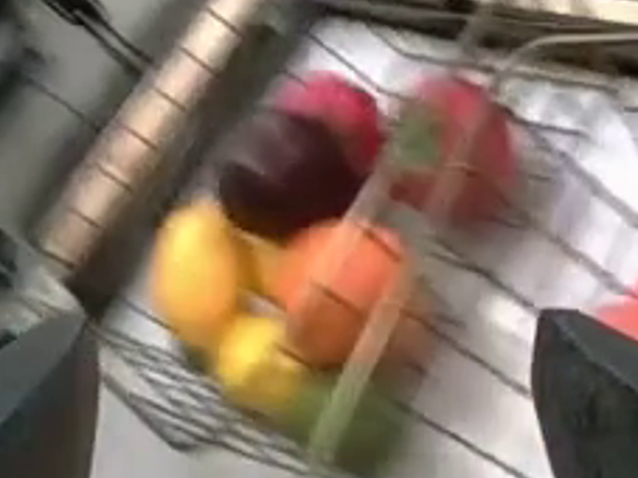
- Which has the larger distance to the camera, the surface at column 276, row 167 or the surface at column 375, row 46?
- The surface at column 375, row 46.
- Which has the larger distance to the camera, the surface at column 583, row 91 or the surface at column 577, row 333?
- The surface at column 583, row 91.
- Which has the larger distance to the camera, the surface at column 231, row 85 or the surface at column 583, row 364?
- The surface at column 231, row 85.
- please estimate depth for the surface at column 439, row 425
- Approximately 435mm.
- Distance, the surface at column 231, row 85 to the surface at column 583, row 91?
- Approximately 296mm.
